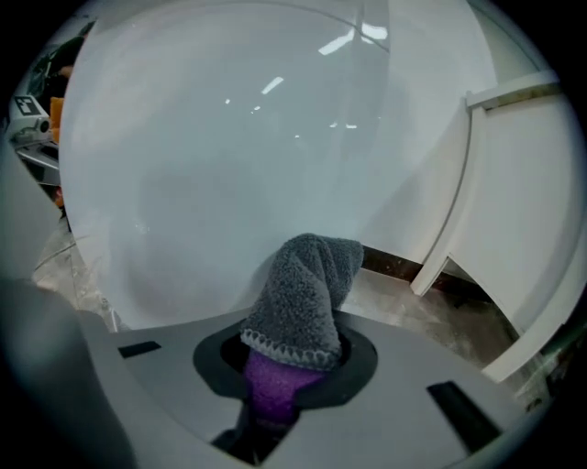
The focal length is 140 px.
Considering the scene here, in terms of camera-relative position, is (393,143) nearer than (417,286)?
Yes

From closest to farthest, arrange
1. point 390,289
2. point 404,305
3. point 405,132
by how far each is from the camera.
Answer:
point 405,132, point 404,305, point 390,289

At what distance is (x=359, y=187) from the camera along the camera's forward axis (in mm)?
401

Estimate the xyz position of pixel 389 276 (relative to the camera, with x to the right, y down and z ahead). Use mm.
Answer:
(380, 158, 477)

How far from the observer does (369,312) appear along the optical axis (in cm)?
33.2

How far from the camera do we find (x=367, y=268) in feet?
1.61

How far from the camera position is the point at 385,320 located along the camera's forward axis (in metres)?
0.31

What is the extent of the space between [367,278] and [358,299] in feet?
0.38

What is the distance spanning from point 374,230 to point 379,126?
33.3 centimetres

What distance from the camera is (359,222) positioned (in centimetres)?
44.6

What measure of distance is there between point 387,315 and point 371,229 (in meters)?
0.28

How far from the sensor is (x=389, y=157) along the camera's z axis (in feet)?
1.12

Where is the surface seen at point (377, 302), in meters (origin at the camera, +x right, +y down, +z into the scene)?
(0.258, 0.204, 0.366)

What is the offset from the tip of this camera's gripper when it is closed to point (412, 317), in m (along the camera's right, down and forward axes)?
(0.374, 0.198, 0.209)

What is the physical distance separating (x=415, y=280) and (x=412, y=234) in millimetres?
186

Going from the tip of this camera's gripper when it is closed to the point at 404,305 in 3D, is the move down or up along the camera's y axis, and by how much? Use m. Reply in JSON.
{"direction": "down", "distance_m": 0.174}

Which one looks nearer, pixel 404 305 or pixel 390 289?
pixel 404 305

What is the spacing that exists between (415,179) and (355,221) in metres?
0.25

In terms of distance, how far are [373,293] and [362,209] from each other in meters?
0.28

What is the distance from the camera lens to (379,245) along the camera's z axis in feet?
1.49

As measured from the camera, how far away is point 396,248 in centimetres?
43.8

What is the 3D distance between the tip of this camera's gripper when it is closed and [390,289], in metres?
0.49

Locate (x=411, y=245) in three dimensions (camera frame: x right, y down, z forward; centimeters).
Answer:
(43.0, 3.1, 41.8)

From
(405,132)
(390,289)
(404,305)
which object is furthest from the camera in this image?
(390,289)

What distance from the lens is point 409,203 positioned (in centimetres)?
37.4
